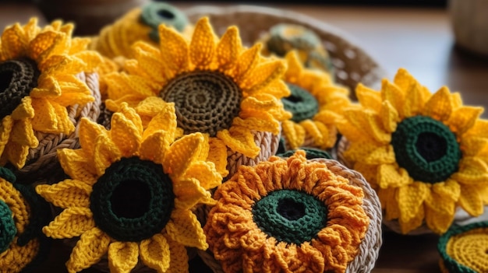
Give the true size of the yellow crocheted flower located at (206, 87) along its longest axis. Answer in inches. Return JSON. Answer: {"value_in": 4.7}
